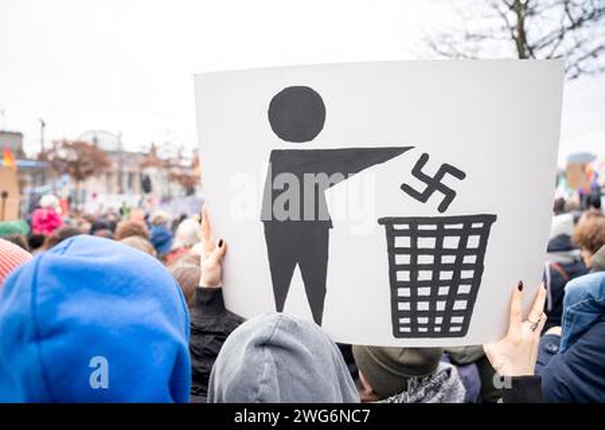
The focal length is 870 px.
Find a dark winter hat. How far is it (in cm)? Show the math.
Position in the image: (394, 366)
Edge pixels: (359, 370), (438, 362)
Size in the image = √((438 - 359)² + (370 - 362)²) = 79 px
Physical size ≈ 18.1 cm
Distance from the camera = focal length · physical size / size in the image = 870 · 18.1 / 79 = 199.3 cm
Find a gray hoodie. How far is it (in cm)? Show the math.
Position in the image: (280, 364)
Edge pixels: (215, 362), (347, 370)
Size in the image = √((347 - 215)² + (370 - 362)²) = 132 px
Physical size ≈ 22.3 cm
Distance from the camera = focal length · physical size / size in the image = 870 · 22.3 / 132 = 147.0 cm
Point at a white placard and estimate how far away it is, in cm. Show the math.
Position in the image: (389, 198)
Edge pixels: (203, 187), (550, 195)
Size in the image = √((550 - 203)² + (195 - 187)²) = 347 px
Physical size ≈ 70.4 cm
Distance from the camera = focal length · physical size / size in the image = 870 · 70.4 / 347 = 176.5 cm
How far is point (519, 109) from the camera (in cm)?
172.9
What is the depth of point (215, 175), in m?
1.845
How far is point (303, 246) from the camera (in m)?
1.789
